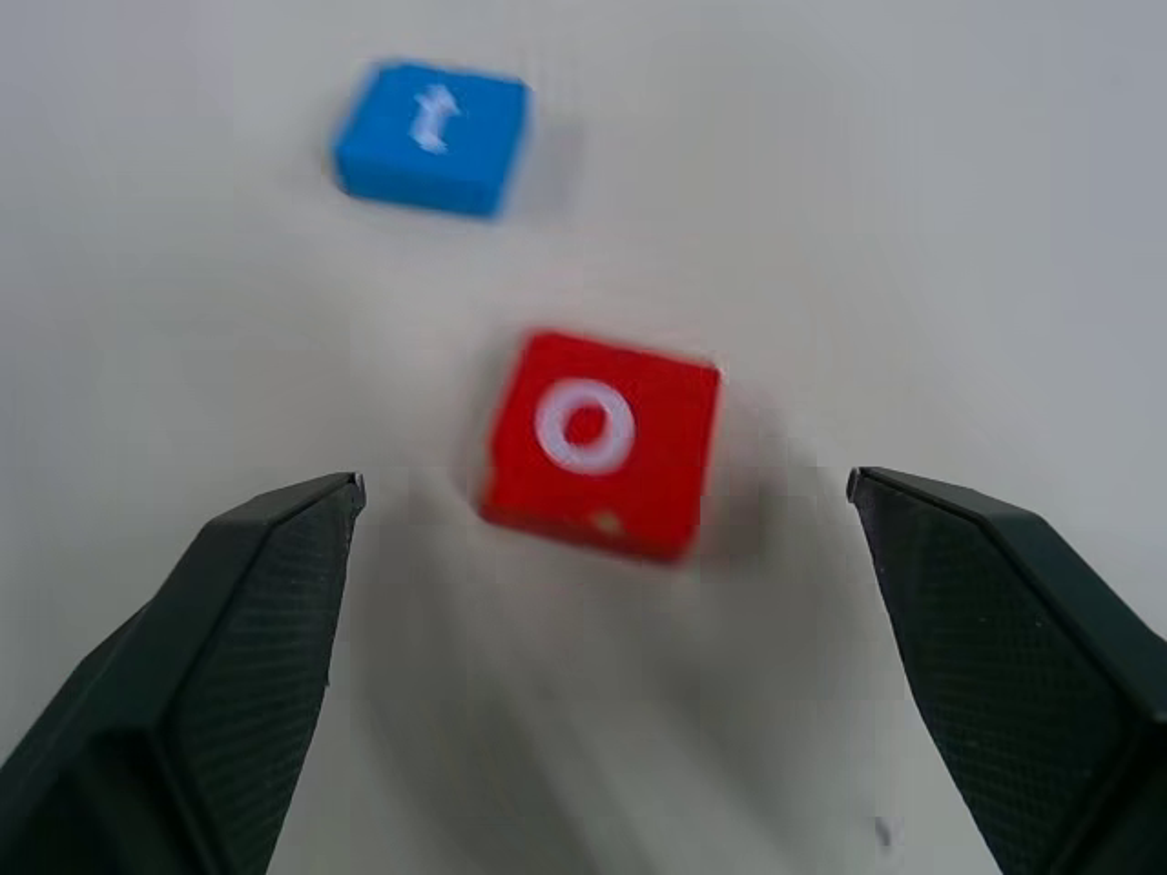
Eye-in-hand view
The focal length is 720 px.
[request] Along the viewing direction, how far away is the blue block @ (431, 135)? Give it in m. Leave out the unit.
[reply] 0.143
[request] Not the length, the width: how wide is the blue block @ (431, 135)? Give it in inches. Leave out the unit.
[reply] 1.4
